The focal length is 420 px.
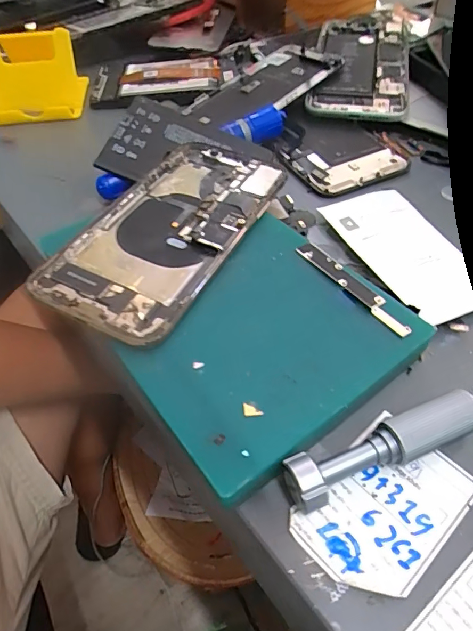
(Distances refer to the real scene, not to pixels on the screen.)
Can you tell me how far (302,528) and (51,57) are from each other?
39.6 centimetres

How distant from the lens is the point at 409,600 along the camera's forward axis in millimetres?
125

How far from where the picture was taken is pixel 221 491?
0.13 metres

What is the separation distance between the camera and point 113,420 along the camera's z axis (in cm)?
61.7

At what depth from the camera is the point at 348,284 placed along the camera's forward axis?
0.19m

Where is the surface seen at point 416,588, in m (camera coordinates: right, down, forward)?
(0.054, 0.082, 0.127)

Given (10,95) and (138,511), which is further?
(138,511)

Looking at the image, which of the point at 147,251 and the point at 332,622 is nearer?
the point at 332,622

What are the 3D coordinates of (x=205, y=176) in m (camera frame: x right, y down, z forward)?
(-0.018, -0.081, 0.246)

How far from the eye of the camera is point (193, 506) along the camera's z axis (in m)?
0.60

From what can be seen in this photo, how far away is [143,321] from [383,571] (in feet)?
0.40

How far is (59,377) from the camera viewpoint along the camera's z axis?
40.9cm

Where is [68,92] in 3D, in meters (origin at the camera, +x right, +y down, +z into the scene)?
(-0.152, -0.202, 0.383)

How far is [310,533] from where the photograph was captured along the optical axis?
13.9cm

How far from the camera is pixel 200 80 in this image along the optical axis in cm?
36.3

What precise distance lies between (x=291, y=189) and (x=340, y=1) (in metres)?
0.30

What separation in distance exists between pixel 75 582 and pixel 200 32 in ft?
2.89

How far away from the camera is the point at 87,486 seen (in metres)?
0.68

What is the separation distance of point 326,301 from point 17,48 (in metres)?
0.35

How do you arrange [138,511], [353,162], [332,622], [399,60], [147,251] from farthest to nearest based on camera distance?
[138,511]
[399,60]
[353,162]
[147,251]
[332,622]

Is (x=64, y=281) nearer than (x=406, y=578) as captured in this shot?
No

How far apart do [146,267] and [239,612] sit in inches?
29.34

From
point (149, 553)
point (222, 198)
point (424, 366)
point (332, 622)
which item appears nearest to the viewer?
point (332, 622)
